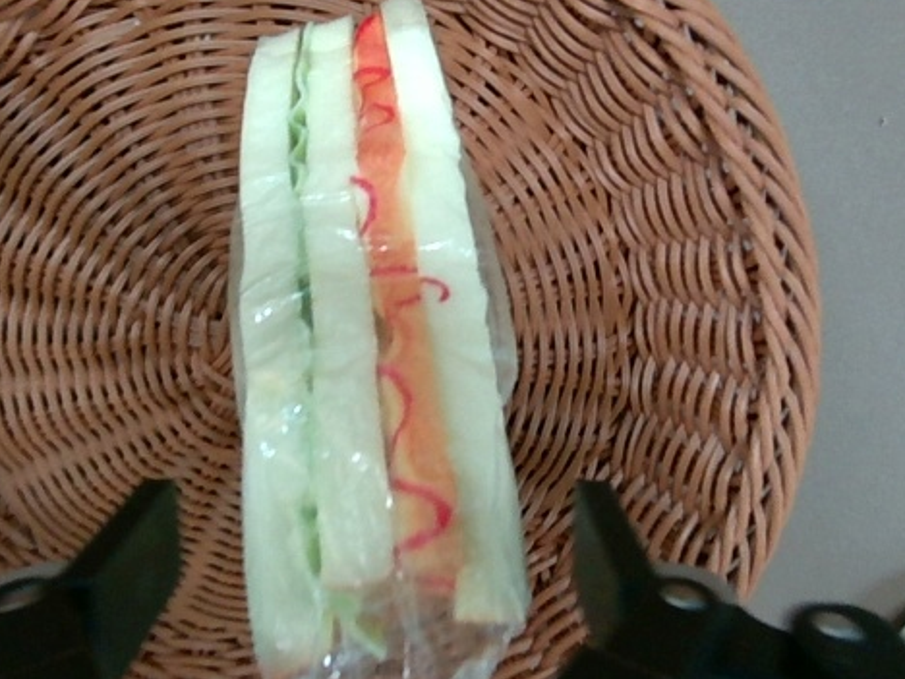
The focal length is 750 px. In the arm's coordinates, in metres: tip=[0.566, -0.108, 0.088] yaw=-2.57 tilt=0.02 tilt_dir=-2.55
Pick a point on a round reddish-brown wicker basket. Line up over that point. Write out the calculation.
Round reddish-brown wicker basket: pixel (10, 269)
Going straight down, the gripper lands at: (382, 499)
Offset right in the picture: about -0.115 m
Offset up in the picture: about 0.039 m
Picture right, in the arm's axes = (cos(yaw), sin(yaw)) = (cos(-2.57), sin(-2.57)) = (-0.841, -0.541)
Picture up, in the arm's axes = (-sin(yaw), cos(yaw)) = (0.541, -0.841)
Move = offset right * picture right + offset up * picture up = -0.115 * (-0.841, -0.541) + 0.039 * (0.541, -0.841) = (0.118, 0.029) m
New position = tip + move = (0.566, -0.108) + (0.118, 0.029) = (0.684, -0.079) m
Length of the move = sqrt(0.118^2 + 0.029^2) = 0.122 m
Lined up to begin with (within 0.02 m)? 0.122 >= 0.02, so no
